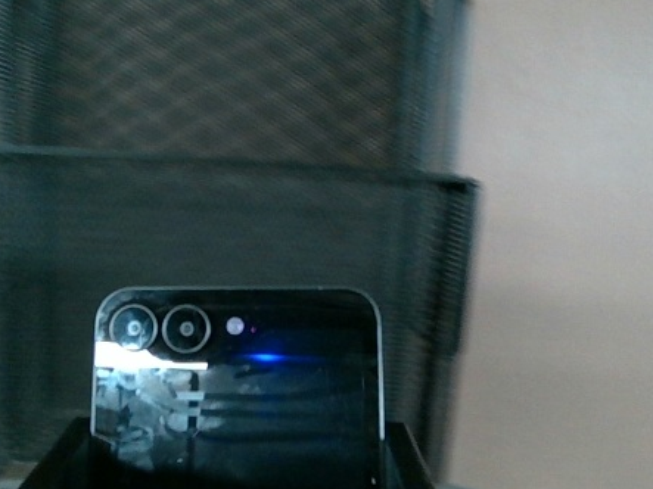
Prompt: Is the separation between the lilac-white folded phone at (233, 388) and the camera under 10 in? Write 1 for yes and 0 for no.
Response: 1

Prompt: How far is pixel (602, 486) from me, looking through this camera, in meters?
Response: Looks like 0.470 m.

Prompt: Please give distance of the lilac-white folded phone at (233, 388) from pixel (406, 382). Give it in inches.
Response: About 7.6 in.

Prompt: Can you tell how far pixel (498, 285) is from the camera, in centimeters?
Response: It's 43.2 cm away.

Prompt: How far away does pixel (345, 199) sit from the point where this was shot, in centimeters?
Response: Roughly 40.3 cm from the viewpoint.

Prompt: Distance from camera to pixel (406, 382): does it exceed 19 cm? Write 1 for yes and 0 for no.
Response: 1

